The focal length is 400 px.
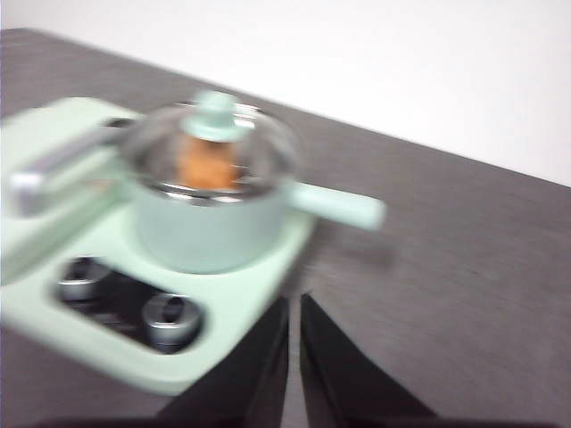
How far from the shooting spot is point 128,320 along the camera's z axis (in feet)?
1.01

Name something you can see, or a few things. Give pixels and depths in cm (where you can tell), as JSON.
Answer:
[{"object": "small steamer", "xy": [210, 224], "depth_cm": 31.7}, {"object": "glass lid", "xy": [212, 144]}, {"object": "orange-brown potato", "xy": [207, 164], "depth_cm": 34.9}]

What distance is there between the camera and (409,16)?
613 mm

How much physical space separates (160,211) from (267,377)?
25.8cm

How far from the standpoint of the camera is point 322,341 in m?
0.09

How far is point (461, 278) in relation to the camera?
468 millimetres

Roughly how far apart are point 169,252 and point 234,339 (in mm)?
93

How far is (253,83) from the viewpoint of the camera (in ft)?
2.51

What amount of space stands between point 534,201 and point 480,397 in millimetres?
370

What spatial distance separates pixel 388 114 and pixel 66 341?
592mm

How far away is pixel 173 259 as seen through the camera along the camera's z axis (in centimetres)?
34.8

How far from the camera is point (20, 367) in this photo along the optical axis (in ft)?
1.07

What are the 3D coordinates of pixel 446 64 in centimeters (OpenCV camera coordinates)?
(24.0, -23.2, 63.1)

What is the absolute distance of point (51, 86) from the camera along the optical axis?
2.266 feet

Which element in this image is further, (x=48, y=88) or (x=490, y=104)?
(x=48, y=88)

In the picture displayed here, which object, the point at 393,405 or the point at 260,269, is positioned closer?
the point at 393,405

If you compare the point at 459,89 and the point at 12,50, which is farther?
the point at 12,50

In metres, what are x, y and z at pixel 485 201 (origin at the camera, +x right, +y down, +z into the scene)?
(0.285, -0.017, 0.596)
